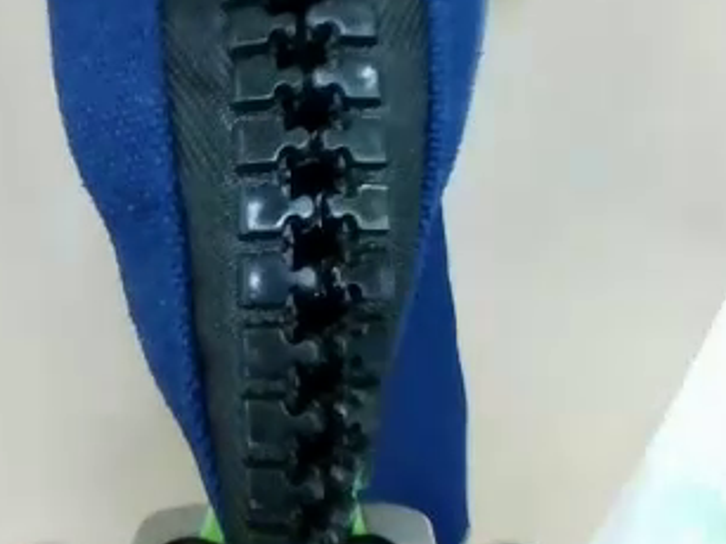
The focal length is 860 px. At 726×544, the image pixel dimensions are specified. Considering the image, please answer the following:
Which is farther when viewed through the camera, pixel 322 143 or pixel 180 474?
pixel 180 474

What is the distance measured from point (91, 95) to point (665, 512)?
51.5 centimetres

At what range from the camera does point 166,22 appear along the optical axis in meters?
0.101

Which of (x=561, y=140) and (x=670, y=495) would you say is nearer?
(x=561, y=140)

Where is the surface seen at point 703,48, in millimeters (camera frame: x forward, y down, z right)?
(372, -100, 162)

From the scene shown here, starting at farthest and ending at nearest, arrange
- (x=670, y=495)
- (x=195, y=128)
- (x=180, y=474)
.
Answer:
1. (x=670, y=495)
2. (x=180, y=474)
3. (x=195, y=128)

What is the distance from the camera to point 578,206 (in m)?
0.371

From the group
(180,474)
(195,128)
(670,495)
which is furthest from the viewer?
(670,495)

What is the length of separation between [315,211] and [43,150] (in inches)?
10.84

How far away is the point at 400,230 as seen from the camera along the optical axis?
10.6 cm

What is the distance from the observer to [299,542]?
0.107 metres

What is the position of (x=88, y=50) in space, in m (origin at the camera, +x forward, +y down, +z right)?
(0.104, -0.029, -0.035)

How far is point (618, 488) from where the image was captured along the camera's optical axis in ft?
1.259

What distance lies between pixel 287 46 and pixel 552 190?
0.284 metres

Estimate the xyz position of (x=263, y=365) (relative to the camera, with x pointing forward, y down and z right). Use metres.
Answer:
(0.104, 0.011, -0.012)

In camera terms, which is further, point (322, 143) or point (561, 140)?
point (561, 140)

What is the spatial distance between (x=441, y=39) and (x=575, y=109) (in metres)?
0.275

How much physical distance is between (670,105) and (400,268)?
1.012 feet

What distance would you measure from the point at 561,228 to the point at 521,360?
0.197 ft

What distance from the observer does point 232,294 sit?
0.103 m

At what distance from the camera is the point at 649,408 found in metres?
0.383

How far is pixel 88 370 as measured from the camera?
0.352m

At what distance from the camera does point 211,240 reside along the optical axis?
103 millimetres
